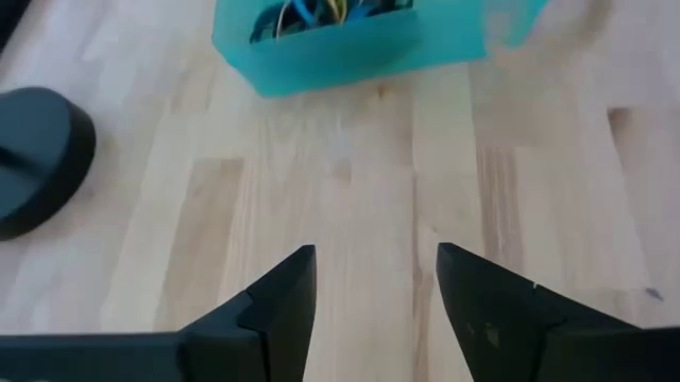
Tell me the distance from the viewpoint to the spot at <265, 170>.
285 mm
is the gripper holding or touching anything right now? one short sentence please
no, the jaws are open with nothing between them.
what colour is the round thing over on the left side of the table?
black or very dark grey
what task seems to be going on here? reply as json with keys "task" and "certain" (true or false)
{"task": "possibly picking things from or placing things into the container at the top", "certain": false}
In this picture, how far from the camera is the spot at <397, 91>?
291 mm
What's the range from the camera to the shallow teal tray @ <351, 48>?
265 mm
